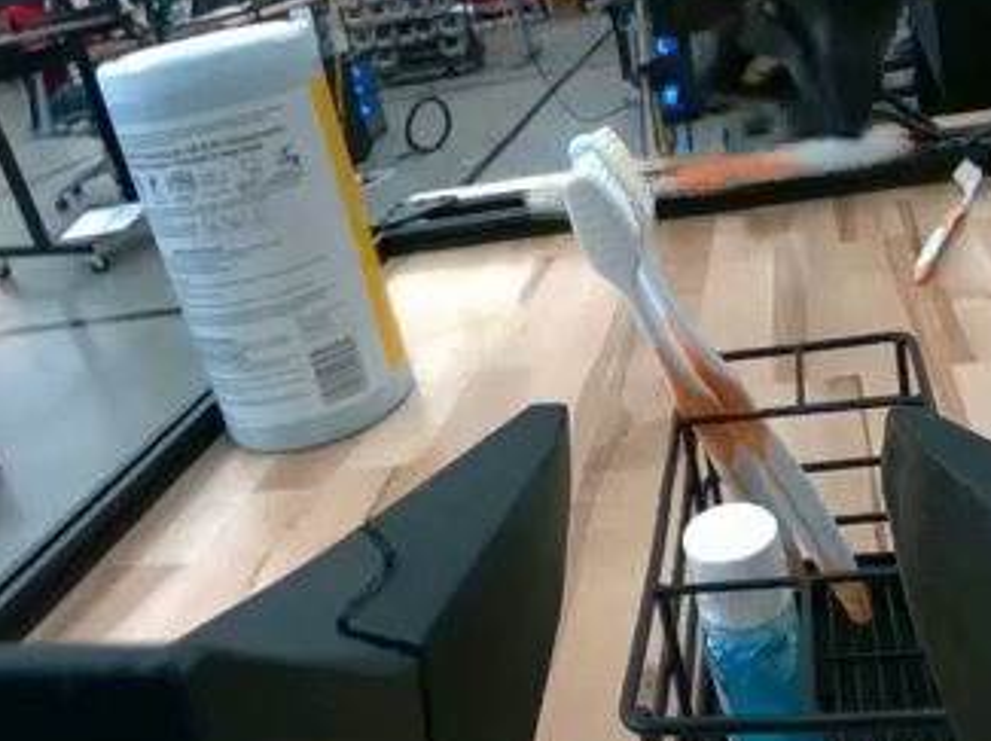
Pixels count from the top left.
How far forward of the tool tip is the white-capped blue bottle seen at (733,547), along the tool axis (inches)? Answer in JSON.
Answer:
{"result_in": 4.1}
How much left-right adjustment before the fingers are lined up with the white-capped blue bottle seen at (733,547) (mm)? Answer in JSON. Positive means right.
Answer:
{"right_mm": 13}
